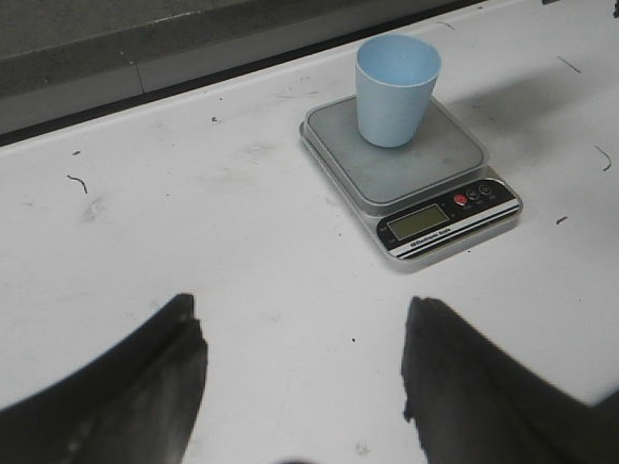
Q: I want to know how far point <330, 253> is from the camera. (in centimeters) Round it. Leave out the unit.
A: 47
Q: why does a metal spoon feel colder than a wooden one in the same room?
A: Metal conducts heat away from your hand faster than wood does.
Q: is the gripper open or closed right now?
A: open
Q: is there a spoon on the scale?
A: no
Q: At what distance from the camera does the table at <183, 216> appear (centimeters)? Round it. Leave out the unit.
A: 49
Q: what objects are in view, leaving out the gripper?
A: light blue cup, digital scale, white table
